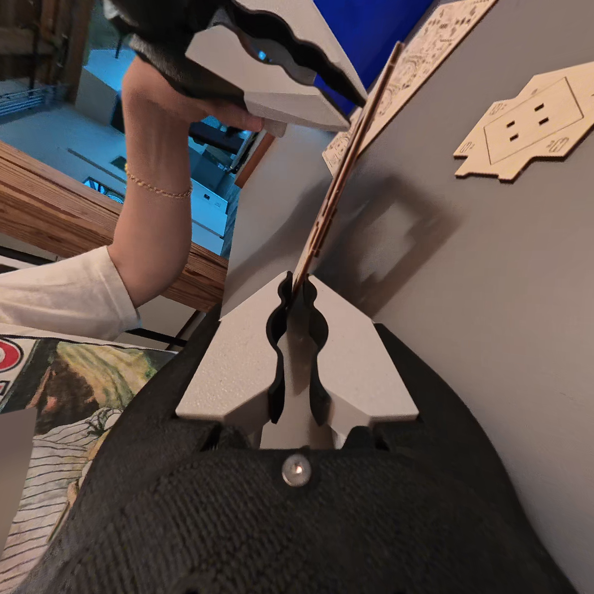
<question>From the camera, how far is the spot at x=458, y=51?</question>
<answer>19.3 centimeters</answer>
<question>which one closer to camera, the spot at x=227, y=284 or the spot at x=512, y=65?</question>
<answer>The spot at x=512, y=65</answer>
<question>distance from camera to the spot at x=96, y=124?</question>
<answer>407.2 centimeters</answer>
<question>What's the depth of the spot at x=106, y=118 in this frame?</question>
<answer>417.6 centimeters</answer>
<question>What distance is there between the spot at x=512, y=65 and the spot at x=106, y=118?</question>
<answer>595.5 centimeters</answer>
